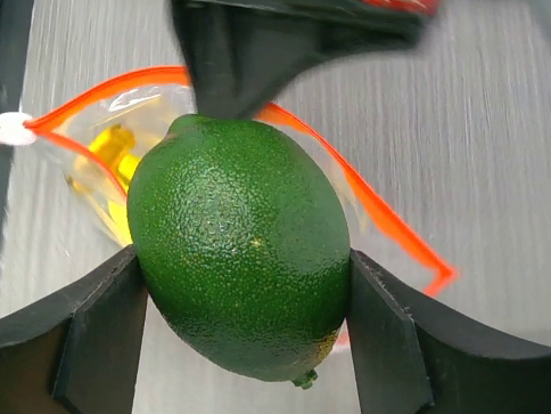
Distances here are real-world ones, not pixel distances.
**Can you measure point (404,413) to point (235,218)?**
~59 millimeters

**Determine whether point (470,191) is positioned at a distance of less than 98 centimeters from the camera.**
yep

